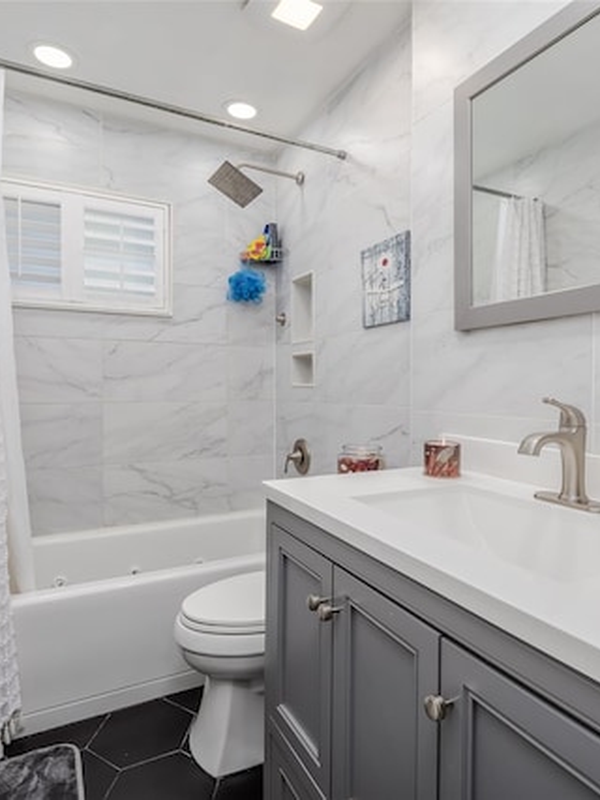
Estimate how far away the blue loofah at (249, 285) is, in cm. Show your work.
Edge pixels: (227, 285), (266, 285)
Physical span ≈ 20.7 cm
Span in the image = 266 - 227 = 39 px
Focal length ≈ 500 px
Distance from the camera = focal length * physical span / span in the image = 500 * 20.7 / 39 = 265.4 cm
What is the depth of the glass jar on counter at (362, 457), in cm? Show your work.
Edge pixels: (337, 459), (382, 459)
Physical span ≈ 15.8 cm
Span in the image = 382 - 337 = 45 px
Distance from the camera = focal length * physical span / span in the image = 500 * 15.8 / 45 = 175.6 cm
